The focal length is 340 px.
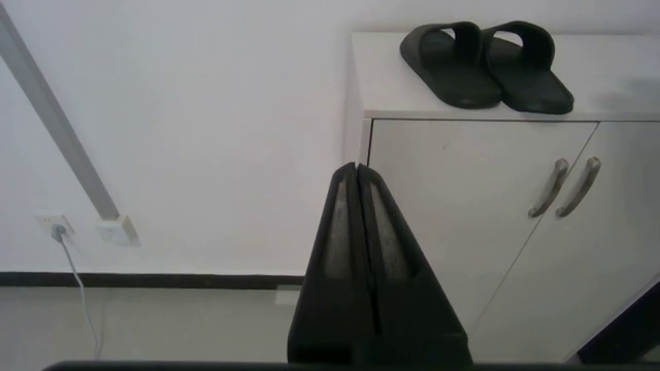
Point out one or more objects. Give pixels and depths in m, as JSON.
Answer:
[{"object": "cabinet", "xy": [465, 196], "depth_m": 0.415}, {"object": "black slippers", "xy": [485, 63], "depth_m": 0.397}]

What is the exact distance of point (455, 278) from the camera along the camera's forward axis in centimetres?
53.7

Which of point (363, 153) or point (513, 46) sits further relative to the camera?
point (513, 46)

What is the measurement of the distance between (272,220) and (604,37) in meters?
0.728

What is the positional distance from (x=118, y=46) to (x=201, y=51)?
13.8cm

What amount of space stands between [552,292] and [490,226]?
9.40 inches

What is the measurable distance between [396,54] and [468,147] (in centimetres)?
18.0

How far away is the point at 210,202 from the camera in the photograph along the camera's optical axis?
78.1 cm

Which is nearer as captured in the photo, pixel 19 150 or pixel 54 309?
pixel 19 150

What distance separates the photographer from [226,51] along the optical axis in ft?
1.858

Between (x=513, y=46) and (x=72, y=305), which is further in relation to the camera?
(x=72, y=305)

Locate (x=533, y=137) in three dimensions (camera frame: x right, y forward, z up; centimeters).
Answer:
(22.6, 36.2, 5.7)

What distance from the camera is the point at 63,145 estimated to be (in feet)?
2.163

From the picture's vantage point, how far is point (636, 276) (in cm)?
54.3

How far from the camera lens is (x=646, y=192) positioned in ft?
1.389

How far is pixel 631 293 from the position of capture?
22.51 inches

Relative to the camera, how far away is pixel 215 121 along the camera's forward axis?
649 mm

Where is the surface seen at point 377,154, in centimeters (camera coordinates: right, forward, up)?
(5.6, 36.5, 3.9)
